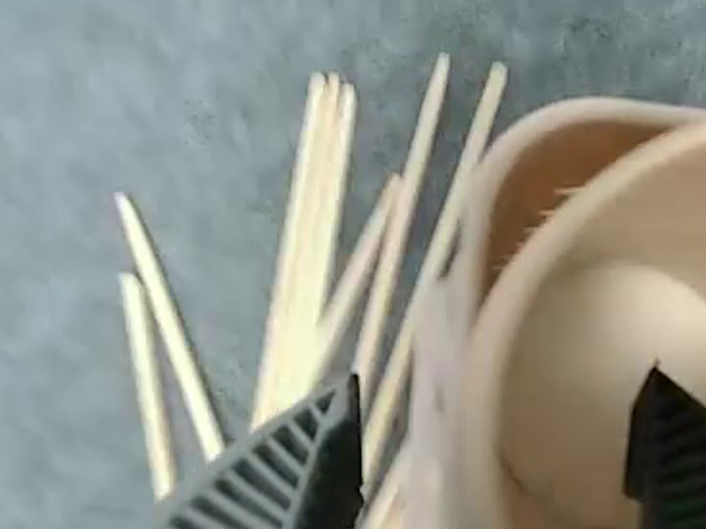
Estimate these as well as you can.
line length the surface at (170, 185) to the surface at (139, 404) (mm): 60
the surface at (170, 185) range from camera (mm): 240
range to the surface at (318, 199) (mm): 234
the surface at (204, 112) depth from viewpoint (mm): 238
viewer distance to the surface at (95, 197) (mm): 244
